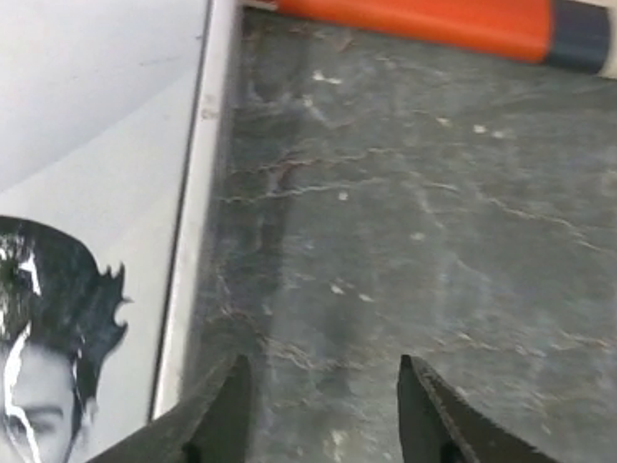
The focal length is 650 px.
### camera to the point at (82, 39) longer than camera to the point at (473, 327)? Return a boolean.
False

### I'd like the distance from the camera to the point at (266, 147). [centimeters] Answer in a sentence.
In this image, the depth of the point at (266, 147) is roughly 23.1 cm.

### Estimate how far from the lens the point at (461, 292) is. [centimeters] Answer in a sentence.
Relative to the camera, the point at (461, 292) sits at a depth of 23.2 cm.

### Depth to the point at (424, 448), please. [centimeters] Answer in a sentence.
The scene depth at the point at (424, 448) is 11.0 cm.

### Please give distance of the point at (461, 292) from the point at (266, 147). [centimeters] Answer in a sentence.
Going straight from the point at (461, 292) to the point at (266, 147) covers 8.6 cm.

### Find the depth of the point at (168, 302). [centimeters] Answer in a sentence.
The distance from the camera to the point at (168, 302) is 16.6 cm.

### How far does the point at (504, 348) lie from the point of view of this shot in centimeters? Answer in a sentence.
Along the camera's viewing axis, the point at (504, 348) is 23.2 cm out.

